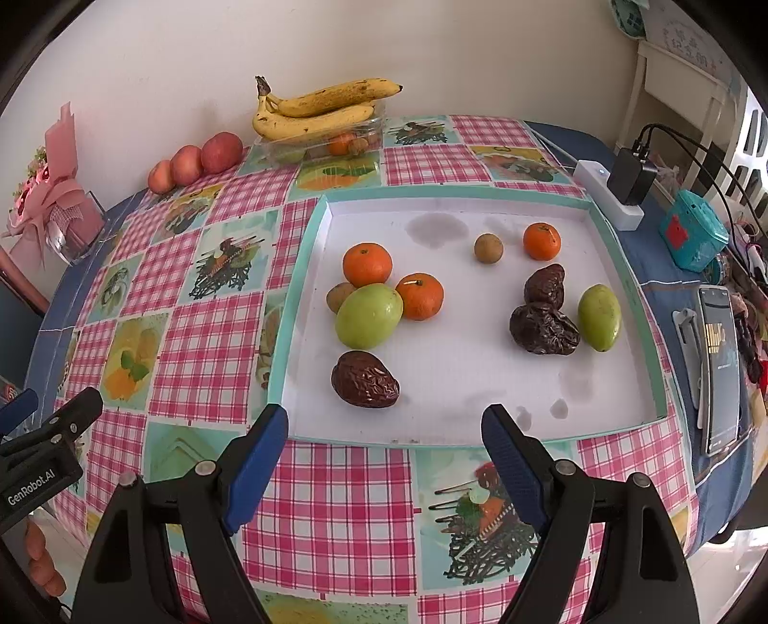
If fog creeps into the image from the bottom edge, which of the green pear at [369, 315] or the white power strip at [590, 174] is swallowed first?
The green pear

If the small brown fruit at [489, 250] is handed over to where the green pear at [369, 315] sits, which way does it travel in the image, right or left?
Left

Setting something down next to the green pear at [369, 315] but not between the white power strip at [590, 174] and the green pear at [369, 315], which side of the green pear at [369, 315] should it go, left or right?
Left

Reading the image line by line, starting at the top like a page of text, which of the white power strip at [590, 174] or the green pear at [369, 315] comes later?
The green pear

